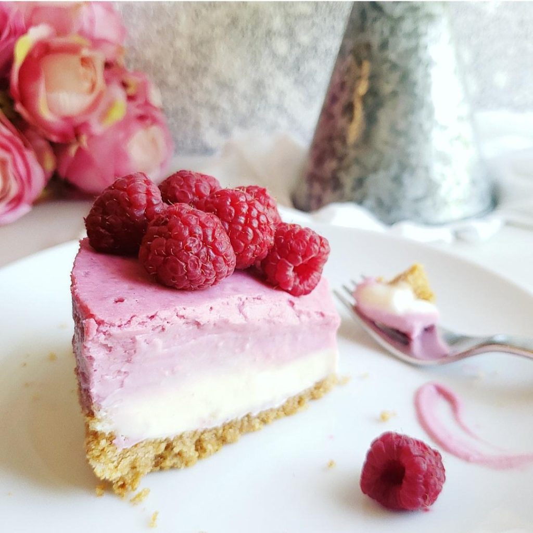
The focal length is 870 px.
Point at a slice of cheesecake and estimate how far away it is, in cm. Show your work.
Pixel: (189, 363)
Endpoints: (78, 378), (335, 341)
Apparent size = √((335 − 78)² + (378 − 341)²) = 260 px
Physical size ≈ 7.1 cm
Depth = focal length × physical size ÷ apparent size = 870 × 7.1 ÷ 260 = 23.8 cm
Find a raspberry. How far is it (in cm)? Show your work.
Pixel: (186, 248)
Endpoints: (145, 236), (235, 264)
Apparent size = √((235 − 145)² + (264 − 236)²) = 94 px
Physical size ≈ 2.4 cm
Depth = focal length × physical size ÷ apparent size = 870 × 2.4 ÷ 94 = 22.2 cm
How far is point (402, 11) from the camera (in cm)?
30.3
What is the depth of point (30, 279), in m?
0.291
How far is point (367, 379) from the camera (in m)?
0.266
